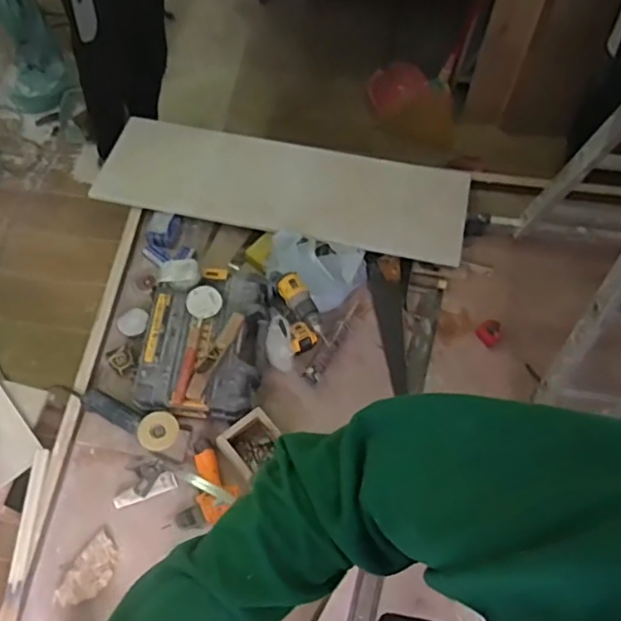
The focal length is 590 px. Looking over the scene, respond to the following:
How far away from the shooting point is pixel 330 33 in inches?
96.98

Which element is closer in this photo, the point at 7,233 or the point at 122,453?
the point at 122,453

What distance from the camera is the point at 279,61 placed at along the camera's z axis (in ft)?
8.535

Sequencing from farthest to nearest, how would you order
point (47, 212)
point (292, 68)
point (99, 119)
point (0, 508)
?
point (292, 68)
point (47, 212)
point (99, 119)
point (0, 508)

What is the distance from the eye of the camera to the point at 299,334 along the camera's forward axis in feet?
5.228

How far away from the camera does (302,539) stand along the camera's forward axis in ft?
1.056

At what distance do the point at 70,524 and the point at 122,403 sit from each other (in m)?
0.331

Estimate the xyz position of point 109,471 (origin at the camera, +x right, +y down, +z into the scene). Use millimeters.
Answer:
(-525, 419, 1430)

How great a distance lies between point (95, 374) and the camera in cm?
156.6

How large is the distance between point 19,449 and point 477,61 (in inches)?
84.74

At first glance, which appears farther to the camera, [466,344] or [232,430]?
[466,344]

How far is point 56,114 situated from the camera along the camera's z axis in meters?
2.520

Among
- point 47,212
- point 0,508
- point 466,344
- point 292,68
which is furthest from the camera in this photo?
point 292,68

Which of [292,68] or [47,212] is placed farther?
[292,68]

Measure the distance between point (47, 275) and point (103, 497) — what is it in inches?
43.16

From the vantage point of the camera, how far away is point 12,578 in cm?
128.0

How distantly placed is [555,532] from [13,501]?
5.245 feet

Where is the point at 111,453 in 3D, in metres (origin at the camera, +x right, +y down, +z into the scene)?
(-0.523, 0.378, 1.447)

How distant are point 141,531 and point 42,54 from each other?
199.2cm

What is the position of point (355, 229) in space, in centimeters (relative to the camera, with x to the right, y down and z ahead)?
(12.0, -22.6, 178.0)

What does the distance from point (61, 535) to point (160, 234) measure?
2.985 feet

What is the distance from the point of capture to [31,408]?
1604mm

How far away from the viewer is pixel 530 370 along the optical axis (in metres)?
1.697
